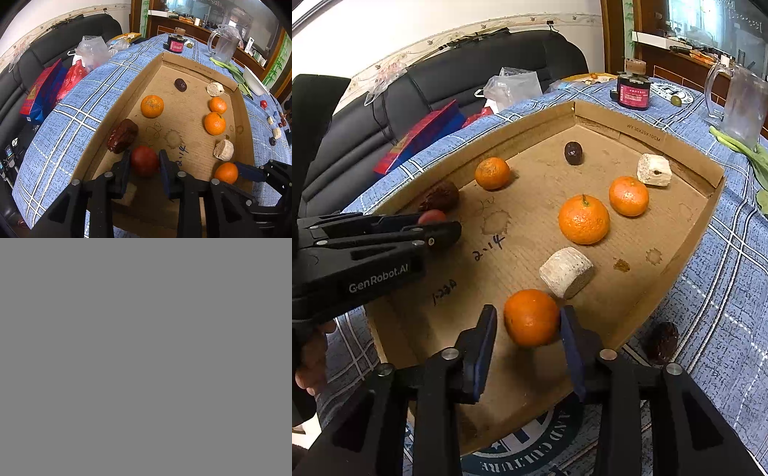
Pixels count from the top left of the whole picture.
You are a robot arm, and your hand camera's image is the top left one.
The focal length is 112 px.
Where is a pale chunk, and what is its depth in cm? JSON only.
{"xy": [224, 150], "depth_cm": 11.7}
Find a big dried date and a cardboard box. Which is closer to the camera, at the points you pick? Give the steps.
Big dried date: pixel (122, 136), depth: about 12.1 cm
Cardboard box: pixel (136, 88), depth: about 16.3 cm
Compare the depths: 12.1 < 16.3
Answer: big dried date
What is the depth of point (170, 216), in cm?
9.4
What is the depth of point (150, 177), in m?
0.118
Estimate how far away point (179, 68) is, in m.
0.235
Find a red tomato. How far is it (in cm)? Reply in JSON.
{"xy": [145, 161], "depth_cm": 10.3}
